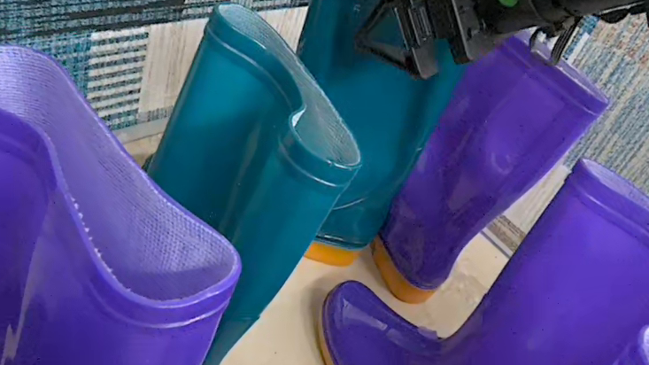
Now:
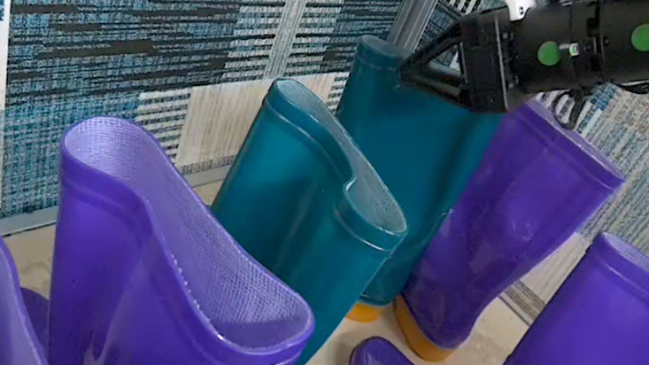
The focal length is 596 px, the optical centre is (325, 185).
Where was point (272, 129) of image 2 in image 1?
[216, 60]
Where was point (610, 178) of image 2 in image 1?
[593, 103]
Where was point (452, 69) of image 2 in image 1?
moved
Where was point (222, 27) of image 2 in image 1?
out of view
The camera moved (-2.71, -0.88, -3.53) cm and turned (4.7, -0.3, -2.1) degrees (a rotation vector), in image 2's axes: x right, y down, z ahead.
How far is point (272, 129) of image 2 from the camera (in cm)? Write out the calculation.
Same point in image 1: (216, 60)
Lens distortion: small, but non-square pixels can throw off triangulation
Estimated depth ≈ 41.2 cm
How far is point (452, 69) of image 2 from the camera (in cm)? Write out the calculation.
Same point in image 1: it moved, so can't triangulate
Estimated depth ≈ 46.4 cm
